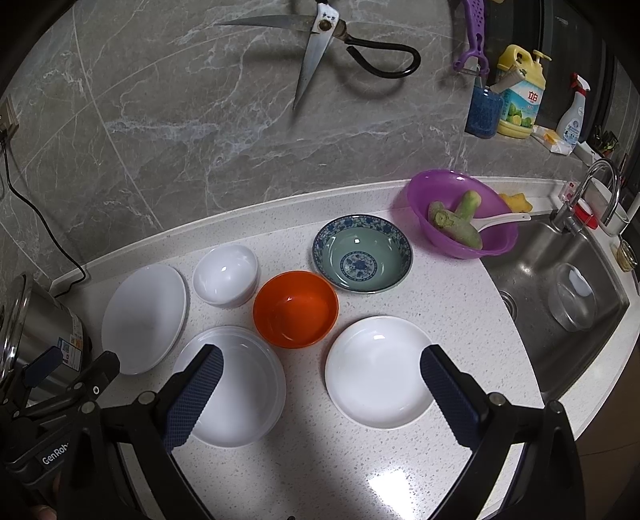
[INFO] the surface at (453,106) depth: 11.7 in
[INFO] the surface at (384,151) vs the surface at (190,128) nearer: The surface at (190,128)
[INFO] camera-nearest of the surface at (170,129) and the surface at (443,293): The surface at (170,129)
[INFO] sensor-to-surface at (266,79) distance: 9.2 in
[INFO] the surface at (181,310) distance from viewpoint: 14.3 in
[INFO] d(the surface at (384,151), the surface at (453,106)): 6.3 in
